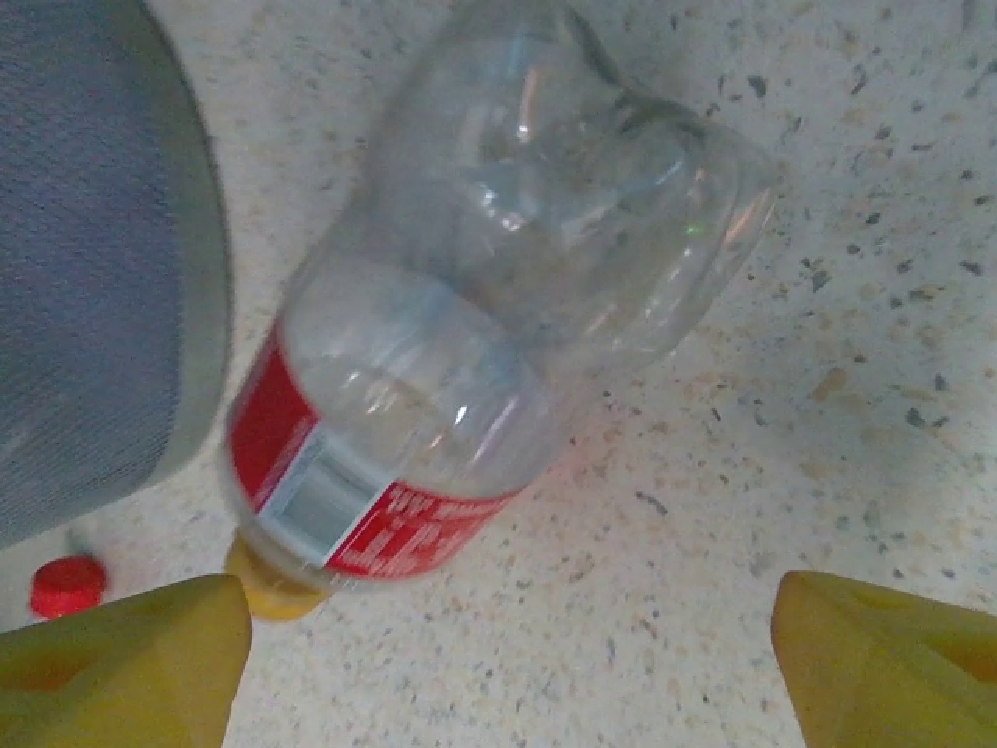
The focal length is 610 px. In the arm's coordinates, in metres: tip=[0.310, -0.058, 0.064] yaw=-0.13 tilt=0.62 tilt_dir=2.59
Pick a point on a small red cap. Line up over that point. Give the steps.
Small red cap: at (66, 586)
Going straight down, the gripper lands at: (642, 487)
Offset right in the image ~ -0.284 m
Offset up in the image ~ -0.107 m
Image right, in the arm's axes = (cos(yaw), sin(yaw)) = (cos(-0.13), sin(-0.13)) = (0.992, -0.130)
Image up, in the arm's axes = (-sin(yaw), cos(yaw)) = (0.130, 0.992)
Move = offset right * image right + offset up * image up = -0.284 * (0.992, -0.130) + (-0.107) * (0.130, 0.992) = (-0.296, -0.069) m
Goal = tip + move = (0.310, -0.058) + (-0.296, -0.069) = (0.014, -0.127) m
Length of the move = sqrt((-0.296)**2 + (-0.069)**2) = 0.304 m
Lined up before moving (within 0.02 m)? 0.304 >= 0.02, so no
